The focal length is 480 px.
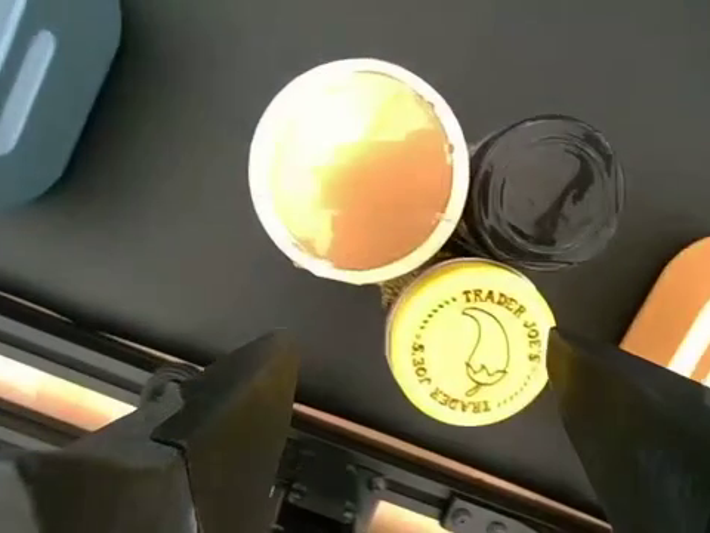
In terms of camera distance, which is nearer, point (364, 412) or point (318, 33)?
point (318, 33)

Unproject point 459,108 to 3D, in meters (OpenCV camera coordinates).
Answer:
(0.052, -0.078, 0.236)

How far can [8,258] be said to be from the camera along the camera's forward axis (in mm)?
250

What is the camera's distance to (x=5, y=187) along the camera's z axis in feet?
0.626

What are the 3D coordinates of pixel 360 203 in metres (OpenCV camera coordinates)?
(0.002, -0.018, 0.135)

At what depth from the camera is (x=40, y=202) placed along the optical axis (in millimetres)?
246

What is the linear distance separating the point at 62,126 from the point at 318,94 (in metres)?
0.134

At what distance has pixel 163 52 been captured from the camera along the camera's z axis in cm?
23.5

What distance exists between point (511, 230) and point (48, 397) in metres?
0.245

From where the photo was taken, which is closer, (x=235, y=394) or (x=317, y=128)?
(x=235, y=394)

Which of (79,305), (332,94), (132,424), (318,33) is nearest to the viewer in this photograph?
(132,424)

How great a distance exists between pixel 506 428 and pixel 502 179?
0.172m

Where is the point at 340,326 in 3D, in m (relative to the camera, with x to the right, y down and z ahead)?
(-0.007, 0.032, 0.253)

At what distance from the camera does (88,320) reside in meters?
0.254

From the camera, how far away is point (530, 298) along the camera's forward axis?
138mm

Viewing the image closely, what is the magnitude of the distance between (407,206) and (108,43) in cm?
16.3

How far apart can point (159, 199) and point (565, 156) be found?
0.193m

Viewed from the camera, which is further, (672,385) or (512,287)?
(512,287)

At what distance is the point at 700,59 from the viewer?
0.754ft

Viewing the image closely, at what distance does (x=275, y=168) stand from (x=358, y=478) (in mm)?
169

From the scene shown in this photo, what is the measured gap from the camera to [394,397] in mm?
258

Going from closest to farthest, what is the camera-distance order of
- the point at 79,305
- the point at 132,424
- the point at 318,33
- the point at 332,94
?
1. the point at 132,424
2. the point at 332,94
3. the point at 318,33
4. the point at 79,305

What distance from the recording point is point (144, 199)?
0.245 metres
